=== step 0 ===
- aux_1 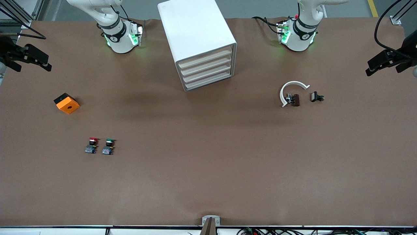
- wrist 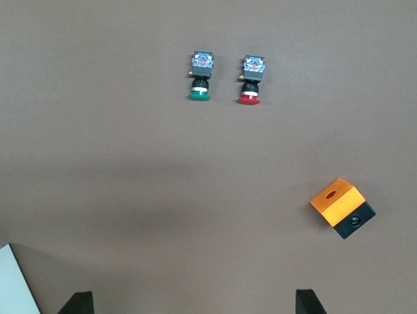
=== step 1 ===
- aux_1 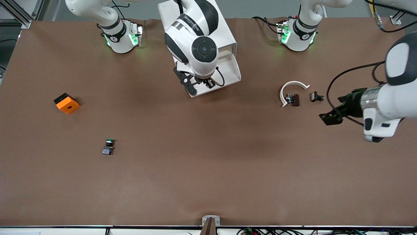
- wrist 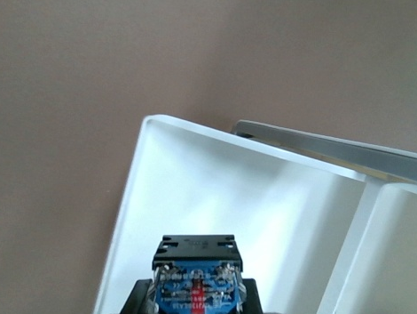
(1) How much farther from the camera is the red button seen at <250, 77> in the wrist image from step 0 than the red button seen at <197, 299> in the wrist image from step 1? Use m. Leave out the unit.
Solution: 0.460
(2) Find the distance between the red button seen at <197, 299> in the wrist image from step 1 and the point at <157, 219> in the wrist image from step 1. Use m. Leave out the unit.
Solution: 0.116
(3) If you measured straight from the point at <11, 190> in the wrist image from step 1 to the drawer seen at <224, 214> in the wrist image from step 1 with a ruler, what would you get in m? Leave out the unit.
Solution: 0.224
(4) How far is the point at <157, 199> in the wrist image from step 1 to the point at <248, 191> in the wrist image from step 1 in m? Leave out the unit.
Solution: 0.065
